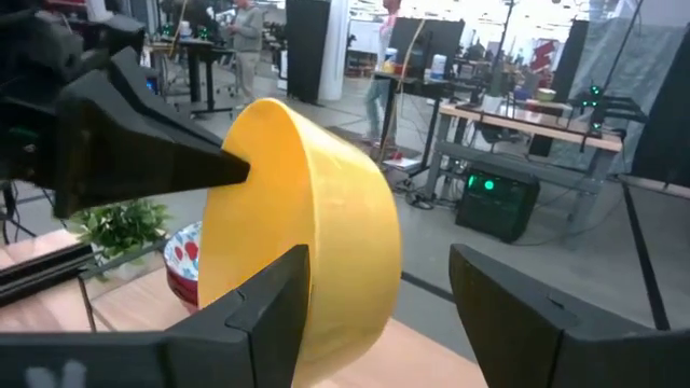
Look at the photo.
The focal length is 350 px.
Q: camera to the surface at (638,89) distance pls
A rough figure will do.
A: 407 cm
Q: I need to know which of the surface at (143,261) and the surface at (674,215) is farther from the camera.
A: The surface at (674,215)
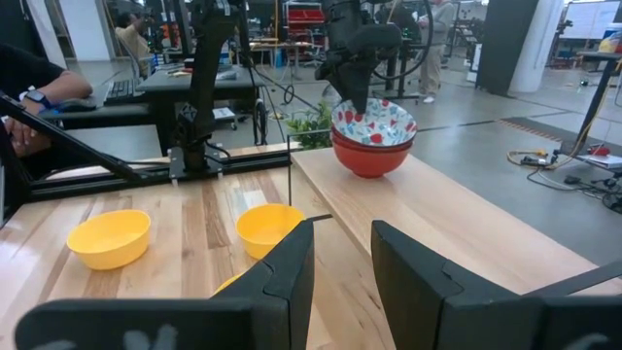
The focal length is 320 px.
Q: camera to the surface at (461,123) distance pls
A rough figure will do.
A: 406 cm
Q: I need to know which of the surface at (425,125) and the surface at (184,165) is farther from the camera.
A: The surface at (425,125)
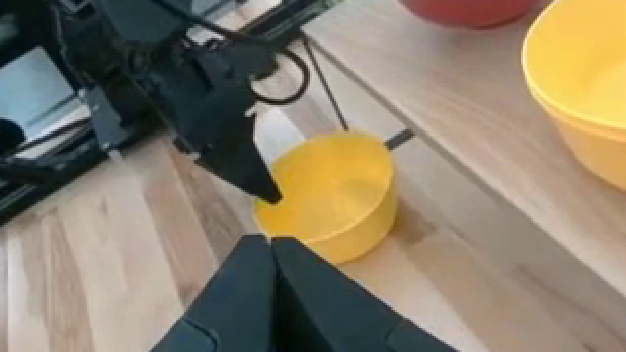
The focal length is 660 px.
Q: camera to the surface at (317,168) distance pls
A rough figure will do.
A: 57 cm
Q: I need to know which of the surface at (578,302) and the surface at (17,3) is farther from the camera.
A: The surface at (17,3)
